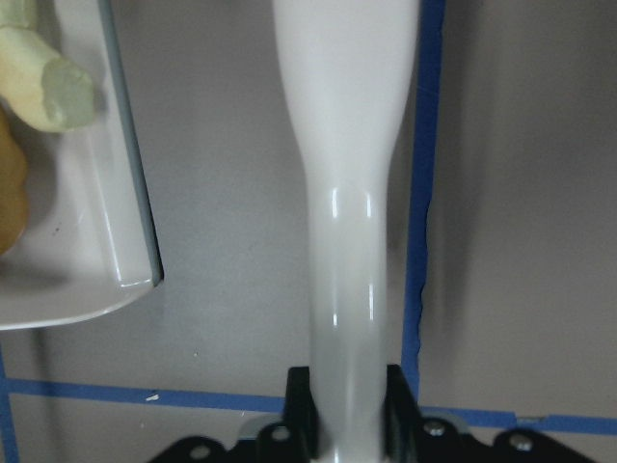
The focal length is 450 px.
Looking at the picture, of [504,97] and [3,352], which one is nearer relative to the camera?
[504,97]

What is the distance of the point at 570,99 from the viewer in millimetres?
194

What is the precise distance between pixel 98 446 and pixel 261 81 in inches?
9.13

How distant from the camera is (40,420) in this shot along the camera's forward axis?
0.269 meters

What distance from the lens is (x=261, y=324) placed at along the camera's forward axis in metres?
0.236

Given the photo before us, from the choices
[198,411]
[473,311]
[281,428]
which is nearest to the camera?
[281,428]

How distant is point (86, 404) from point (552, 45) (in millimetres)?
305

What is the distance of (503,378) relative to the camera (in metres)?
0.226

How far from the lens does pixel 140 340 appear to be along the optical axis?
248 millimetres

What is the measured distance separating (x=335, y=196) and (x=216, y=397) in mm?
173

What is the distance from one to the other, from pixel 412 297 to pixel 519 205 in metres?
0.066

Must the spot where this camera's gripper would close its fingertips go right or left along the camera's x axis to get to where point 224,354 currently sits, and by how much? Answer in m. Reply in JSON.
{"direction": "left", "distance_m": 0.059}

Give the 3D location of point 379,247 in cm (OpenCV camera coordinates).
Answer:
(2.0, 0.4, 12.7)

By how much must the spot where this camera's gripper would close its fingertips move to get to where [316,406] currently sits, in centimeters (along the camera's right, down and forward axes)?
(-1.0, -0.7, -2.8)

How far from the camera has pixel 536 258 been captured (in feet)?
0.692

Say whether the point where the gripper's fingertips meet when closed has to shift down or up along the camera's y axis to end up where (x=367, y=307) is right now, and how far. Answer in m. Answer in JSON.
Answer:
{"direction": "up", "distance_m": 0.037}

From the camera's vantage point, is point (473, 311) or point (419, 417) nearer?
point (419, 417)

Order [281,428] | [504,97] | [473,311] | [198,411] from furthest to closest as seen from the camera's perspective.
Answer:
[198,411] → [473,311] → [504,97] → [281,428]

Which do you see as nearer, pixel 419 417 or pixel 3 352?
pixel 419 417

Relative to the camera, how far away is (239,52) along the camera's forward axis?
0.207 meters

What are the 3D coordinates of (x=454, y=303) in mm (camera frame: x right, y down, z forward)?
(71, 35, 221)

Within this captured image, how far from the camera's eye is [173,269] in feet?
0.773

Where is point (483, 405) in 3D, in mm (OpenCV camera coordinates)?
(90, 89, 231)

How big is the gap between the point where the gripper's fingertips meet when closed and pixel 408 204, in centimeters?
9.5

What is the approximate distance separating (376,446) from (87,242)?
178 mm

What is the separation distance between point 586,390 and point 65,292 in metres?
0.272

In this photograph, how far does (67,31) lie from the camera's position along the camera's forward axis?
7.86 inches
